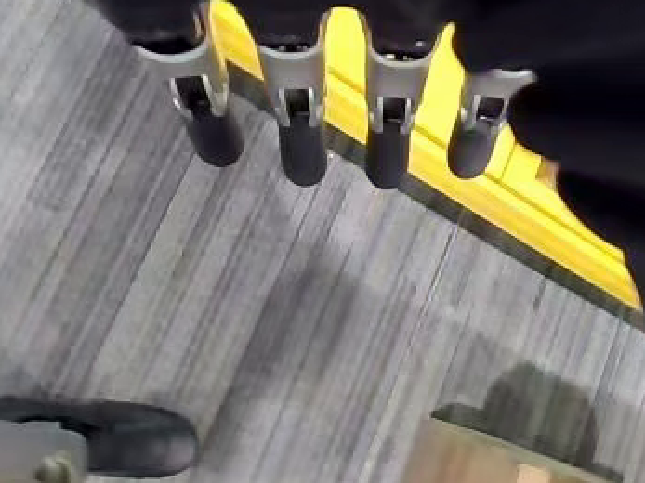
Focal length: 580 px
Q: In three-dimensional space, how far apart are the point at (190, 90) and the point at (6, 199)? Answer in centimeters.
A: 45.2 centimeters.
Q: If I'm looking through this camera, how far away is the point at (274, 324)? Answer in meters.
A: 0.604 meters.
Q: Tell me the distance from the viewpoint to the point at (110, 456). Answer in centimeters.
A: 53.3 centimeters.
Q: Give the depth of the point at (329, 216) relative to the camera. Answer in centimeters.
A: 62.3 centimeters.
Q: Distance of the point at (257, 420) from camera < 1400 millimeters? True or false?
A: True.
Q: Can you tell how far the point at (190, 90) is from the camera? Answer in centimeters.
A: 15.0 centimeters.
